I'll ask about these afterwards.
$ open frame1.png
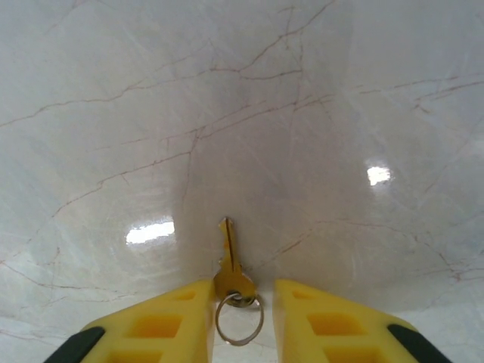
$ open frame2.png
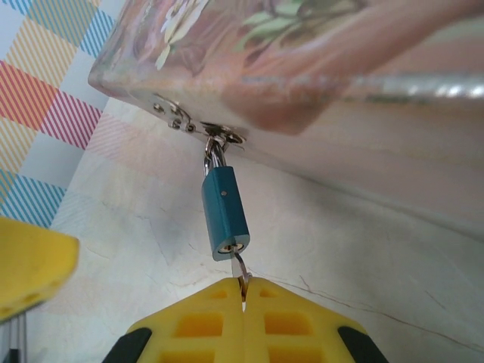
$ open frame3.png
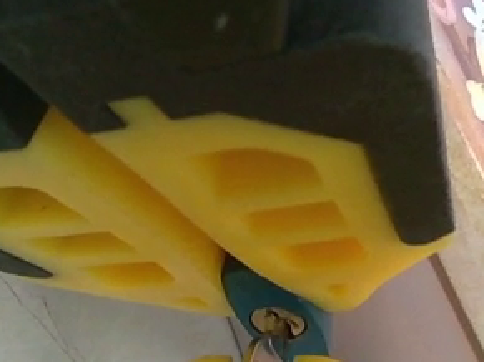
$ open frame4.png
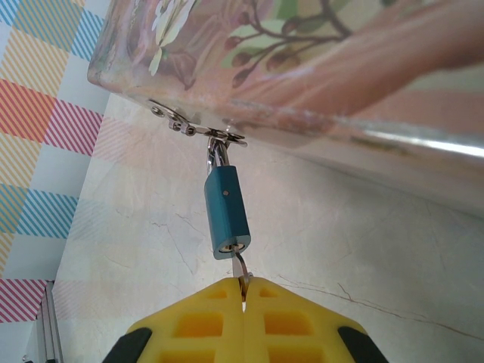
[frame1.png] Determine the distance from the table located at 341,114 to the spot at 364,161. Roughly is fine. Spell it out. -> thirteen millimetres
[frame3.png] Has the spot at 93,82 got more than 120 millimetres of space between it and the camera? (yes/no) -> no
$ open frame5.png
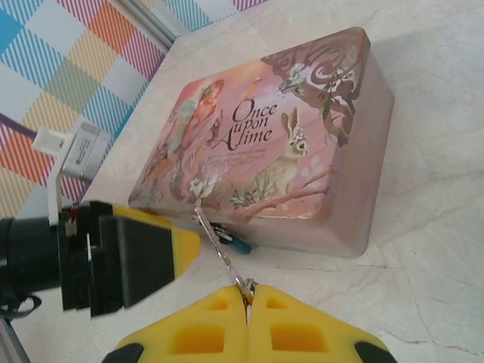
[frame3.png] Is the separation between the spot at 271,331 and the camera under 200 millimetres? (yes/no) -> yes
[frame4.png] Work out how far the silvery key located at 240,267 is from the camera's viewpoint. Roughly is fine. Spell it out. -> ninety-one millimetres
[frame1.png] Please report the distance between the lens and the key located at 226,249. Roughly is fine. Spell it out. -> eighty-four millimetres
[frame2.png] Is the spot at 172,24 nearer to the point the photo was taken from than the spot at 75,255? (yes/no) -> yes
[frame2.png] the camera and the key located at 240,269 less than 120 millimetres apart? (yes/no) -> yes
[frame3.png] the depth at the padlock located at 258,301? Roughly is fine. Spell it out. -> eighty-nine millimetres
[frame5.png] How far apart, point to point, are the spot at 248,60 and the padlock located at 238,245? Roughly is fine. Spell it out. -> three hundred forty-three millimetres
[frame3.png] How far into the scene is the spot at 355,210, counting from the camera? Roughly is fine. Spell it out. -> sixty-five millimetres
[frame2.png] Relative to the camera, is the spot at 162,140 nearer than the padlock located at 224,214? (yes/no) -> no
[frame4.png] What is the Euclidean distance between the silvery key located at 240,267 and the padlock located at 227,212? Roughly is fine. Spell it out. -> seventeen millimetres
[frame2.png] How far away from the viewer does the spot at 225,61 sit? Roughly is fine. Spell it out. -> sixty-eight millimetres
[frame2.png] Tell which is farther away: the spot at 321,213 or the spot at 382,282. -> the spot at 321,213
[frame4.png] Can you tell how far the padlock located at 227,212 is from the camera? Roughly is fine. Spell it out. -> ninety-one millimetres
